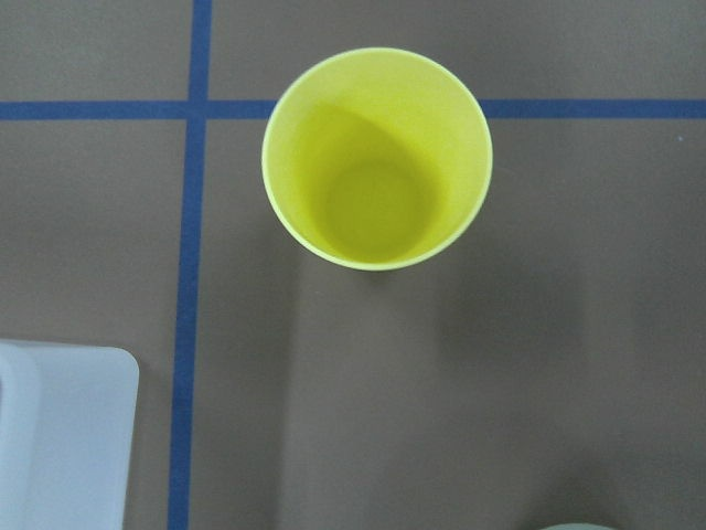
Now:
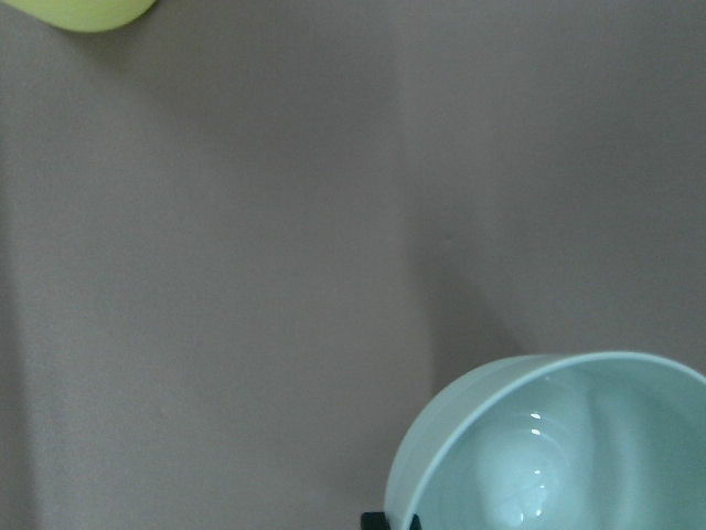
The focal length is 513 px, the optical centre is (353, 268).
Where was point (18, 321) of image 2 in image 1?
[283, 461]
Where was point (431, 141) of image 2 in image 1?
[610, 358]
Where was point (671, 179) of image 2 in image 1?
out of view
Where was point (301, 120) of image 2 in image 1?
[509, 333]
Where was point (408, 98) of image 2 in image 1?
[593, 324]
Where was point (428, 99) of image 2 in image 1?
[609, 326]
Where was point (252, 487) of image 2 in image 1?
out of view
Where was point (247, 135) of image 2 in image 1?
[468, 340]
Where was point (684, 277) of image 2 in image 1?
out of view
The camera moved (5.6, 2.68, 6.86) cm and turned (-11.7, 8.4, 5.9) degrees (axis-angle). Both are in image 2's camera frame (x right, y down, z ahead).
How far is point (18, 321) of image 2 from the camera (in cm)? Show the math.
Match in image 1: (283, 461)
Lens distortion: small
Without the rotation = (283, 461) rotated by (11.7, -8.4, -5.9) degrees = (225, 362)
Shift in x = 225 − 18 = 207 px
Pixels from centre = 225 − 353 = -128 px
Depth = (focal length × move right − pixels from centre × move ahead) ÷ shift = (513 × 5.6 − (-128) × 6.86) ÷ 207 = (2872.8 − (-878.08)) ÷ 207 = 3750.88 ÷ 207 = 18.1 cm
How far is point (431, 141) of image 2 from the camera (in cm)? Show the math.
Match in image 1: (610, 358)
Lens distortion: small
Without the rotation = (610, 358) rotated by (11.7, -8.4, -5.9) degrees = (522, 229)
Shift in x = 522 − 431 = 91 px
Pixels from centre = 522 − 353 = 169 px
Depth = (focal length × move right − pixels from centre × move ahead) ÷ shift = (513 × 5.6 − 169 × 6.86) ÷ 91 = (2872.8 − 1159.34) ÷ 91 = 1713.46 ÷ 91 = 18.8 cm
